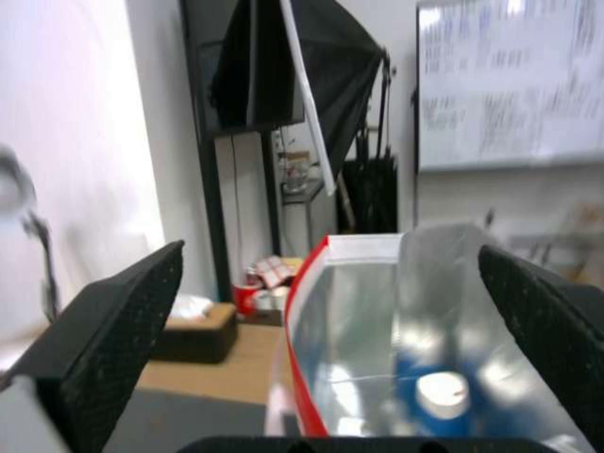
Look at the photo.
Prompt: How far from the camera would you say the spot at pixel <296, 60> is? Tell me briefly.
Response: Close to 1100 millimetres.

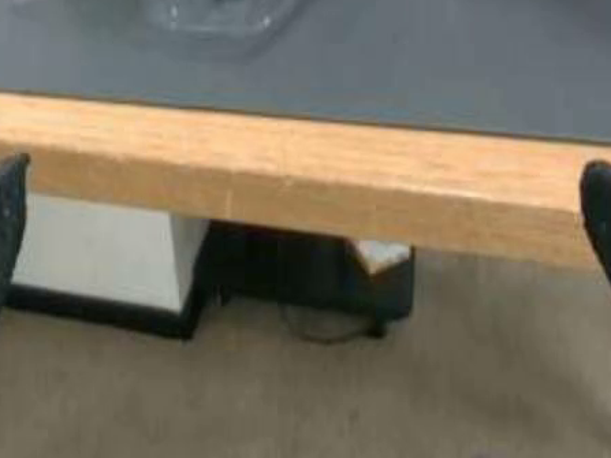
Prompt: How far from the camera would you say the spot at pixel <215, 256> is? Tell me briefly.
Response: Close to 1367 millimetres.

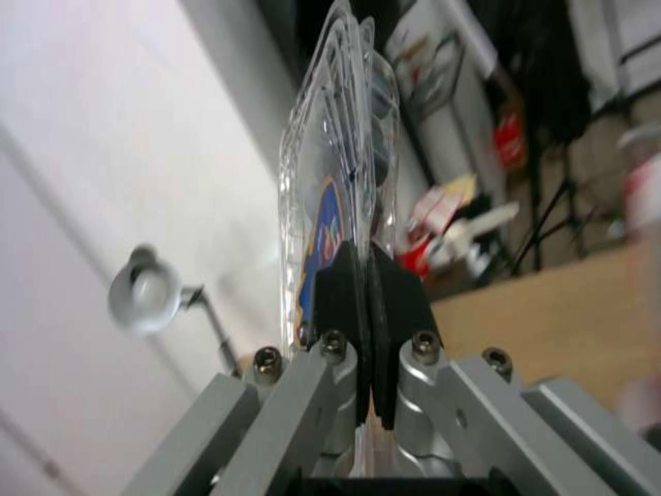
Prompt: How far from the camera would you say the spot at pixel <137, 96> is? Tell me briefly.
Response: Close to 792 millimetres.

